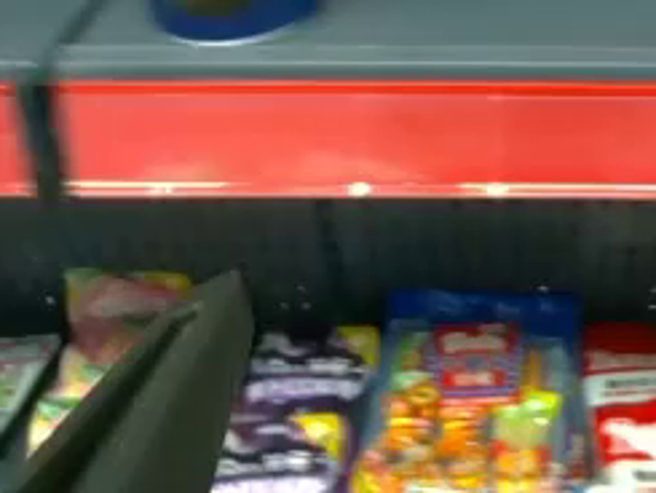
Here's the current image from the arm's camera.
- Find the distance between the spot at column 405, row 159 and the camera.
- Roughly 12.5 in.
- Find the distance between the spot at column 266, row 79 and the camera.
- Roughly 12.8 in.
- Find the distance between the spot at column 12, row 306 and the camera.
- Roughly 34.5 in.
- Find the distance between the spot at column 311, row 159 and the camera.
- Roughly 12.8 in.
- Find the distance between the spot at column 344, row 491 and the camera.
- Roughly 26.0 in.
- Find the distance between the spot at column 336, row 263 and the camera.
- Roughly 30.8 in.
